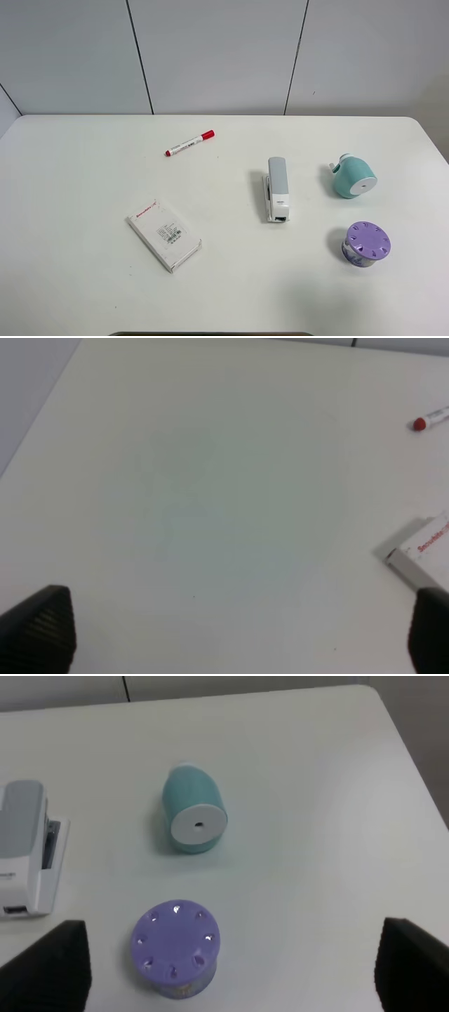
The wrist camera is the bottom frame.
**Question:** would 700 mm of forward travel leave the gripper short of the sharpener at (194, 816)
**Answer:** No

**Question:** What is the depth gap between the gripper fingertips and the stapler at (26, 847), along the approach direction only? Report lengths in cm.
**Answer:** About 27.8 cm.

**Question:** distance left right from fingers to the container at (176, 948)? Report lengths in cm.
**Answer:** Close to 4.3 cm left.

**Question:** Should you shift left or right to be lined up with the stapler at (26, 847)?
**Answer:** Looks like left.

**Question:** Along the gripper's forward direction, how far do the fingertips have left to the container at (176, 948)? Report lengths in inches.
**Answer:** About 7.7 in along the axis.

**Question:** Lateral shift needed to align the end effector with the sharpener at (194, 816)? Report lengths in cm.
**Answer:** 3.2 cm left to line up with the sharpener at (194, 816).

